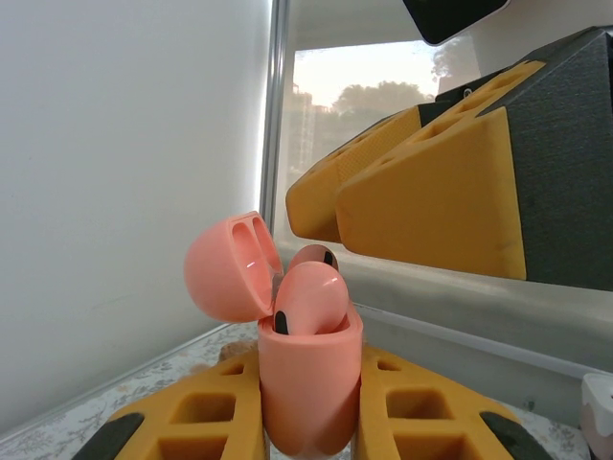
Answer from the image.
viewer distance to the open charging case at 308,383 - 0.071 metres
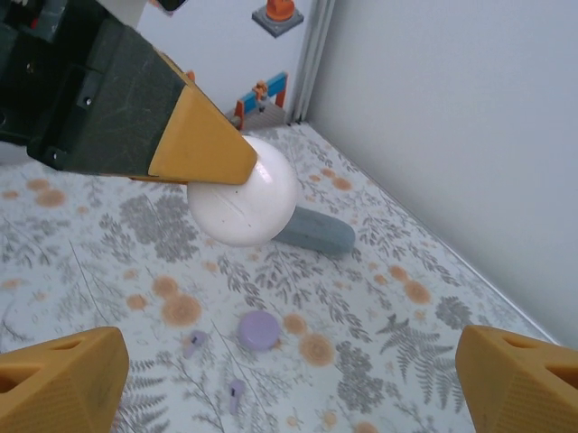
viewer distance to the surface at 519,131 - 0.546 metres
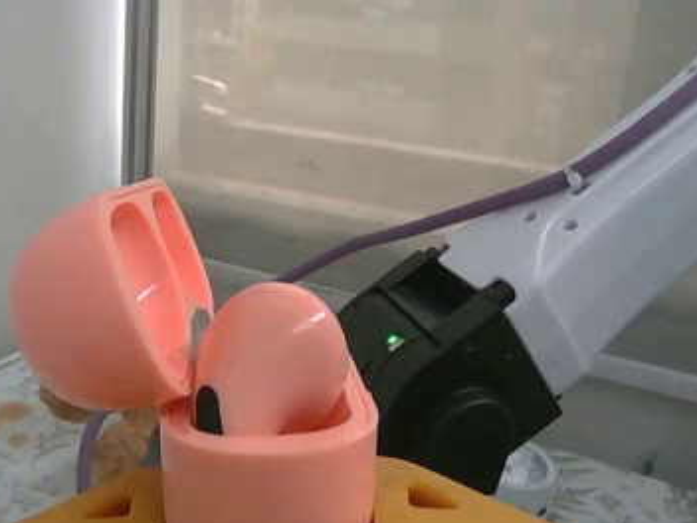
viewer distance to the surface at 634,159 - 0.318 metres
